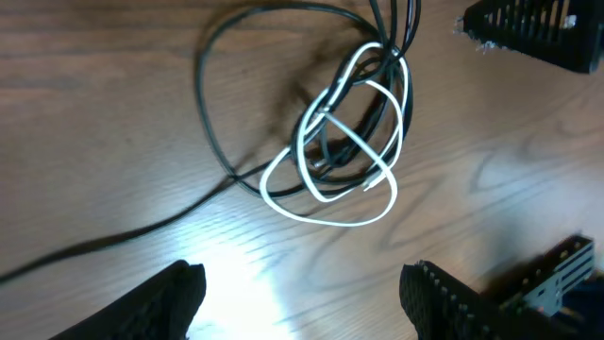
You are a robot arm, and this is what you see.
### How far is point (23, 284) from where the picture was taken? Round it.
around 0.21 m

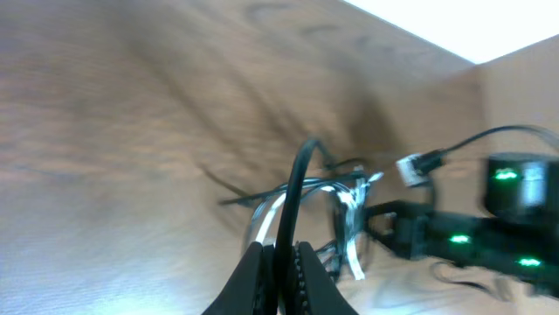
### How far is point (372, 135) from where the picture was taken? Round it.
around 0.54 m

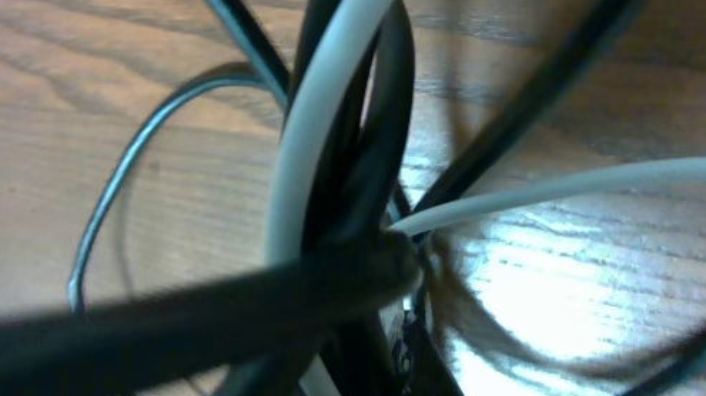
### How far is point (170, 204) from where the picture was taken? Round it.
around 0.17 m

